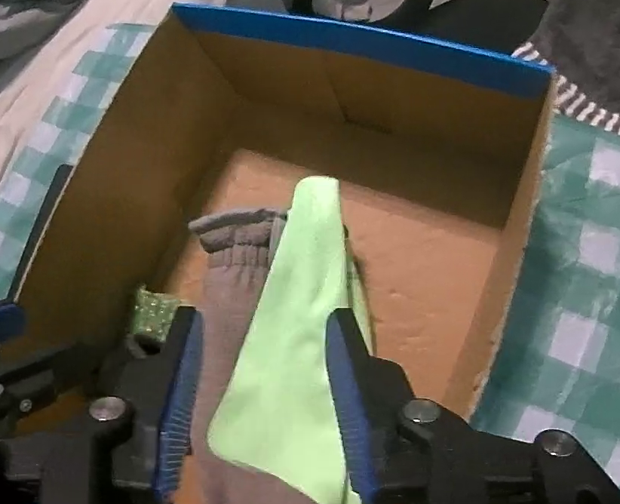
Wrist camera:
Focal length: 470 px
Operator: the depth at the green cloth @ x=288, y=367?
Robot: 24.9 cm
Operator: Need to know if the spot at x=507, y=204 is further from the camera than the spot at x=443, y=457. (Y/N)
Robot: Y
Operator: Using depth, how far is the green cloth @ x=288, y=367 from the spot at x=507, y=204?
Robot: 16.6 cm
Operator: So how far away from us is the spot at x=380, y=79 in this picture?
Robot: 24.6 cm
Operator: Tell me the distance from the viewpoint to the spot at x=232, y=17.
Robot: 24.0 cm
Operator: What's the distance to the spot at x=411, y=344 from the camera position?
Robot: 27.5 cm
